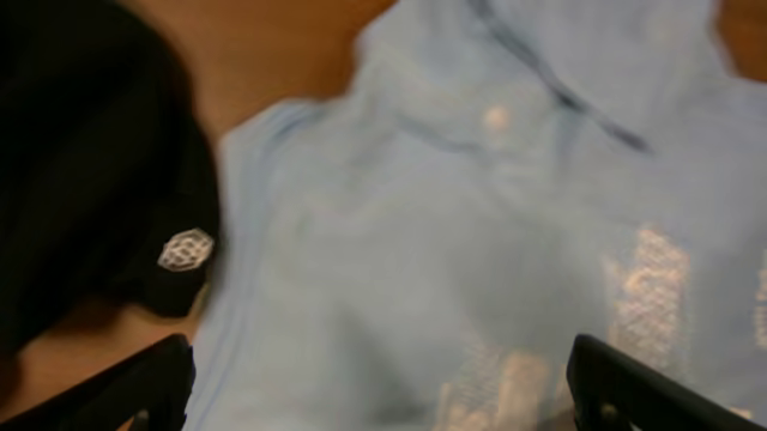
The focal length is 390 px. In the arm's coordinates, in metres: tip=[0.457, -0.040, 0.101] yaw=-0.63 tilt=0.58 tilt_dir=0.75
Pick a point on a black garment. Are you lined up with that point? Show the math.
Black garment: pixel (108, 172)
Going straight down, the gripper lands at: (355, 303)
Offset right in the picture ~ -0.110 m
Offset up in the picture ~ 0.059 m
Picture right, in the arm's axes = (cos(yaw), sin(yaw)) = (cos(-0.63), sin(-0.63)) = (0.808, -0.589)
Picture up, in the arm's axes = (-sin(yaw), cos(yaw)) = (0.589, 0.808)
Move = offset right * picture right + offset up * picture up = -0.110 * (0.808, -0.589) + 0.059 * (0.589, 0.808) = (-0.054, 0.112) m
Goal = tip + move = (0.457, -0.040) + (-0.054, 0.112) = (0.403, 0.072) m
Length of the move = sqrt((-0.054)**2 + 0.112**2) = 0.124 m
Lined up (within 0.02 m)? 0.124 >= 0.02, so no
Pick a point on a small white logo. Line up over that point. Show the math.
Small white logo: pixel (187, 249)
Going straight down, the gripper lands at: (355, 303)
Offset right in the picture ~ -0.080 m
Offset up in the picture ~ 0.027 m
Picture right, in the arm's axes = (cos(yaw), sin(yaw)) = (cos(-0.63), sin(-0.63)) = (0.808, -0.589)
Picture up, in the arm's axes = (-sin(yaw), cos(yaw)) = (0.589, 0.808)
Move = offset right * picture right + offset up * picture up = -0.080 * (0.808, -0.589) + 0.027 * (0.589, 0.808) = (-0.049, 0.069) m
Goal = tip + move = (0.457, -0.040) + (-0.049, 0.069) = (0.408, 0.029) m
Length of the move = sqrt((-0.049)**2 + 0.069**2) = 0.085 m
Lined up already (within 0.02 m)? 0.085 >= 0.02, so no
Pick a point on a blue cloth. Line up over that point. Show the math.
Blue cloth: pixel (507, 204)
Going straight down, the gripper lands at: (355, 303)
Offset right in the picture ~ 0.086 m
Offset up in the picture ~ 0.055 m
Picture right, in the arm's axes = (cos(yaw), sin(yaw)) = (cos(-0.63), sin(-0.63)) = (0.808, -0.589)
Picture up, in the arm's axes = (-sin(yaw), cos(yaw)) = (0.589, 0.808)
Move = offset right * picture right + offset up * picture up = 0.086 * (0.808, -0.589) + 0.055 * (0.589, 0.808) = (0.102, -0.006) m
Goal = tip + move = (0.457, -0.040) + (0.102, -0.006) = (0.559, -0.046) m
Length of the move = sqrt(0.102**2 + (-0.006)**2) = 0.102 m
Lined up already (within 0.02 m)? 0.102 >= 0.02, so no
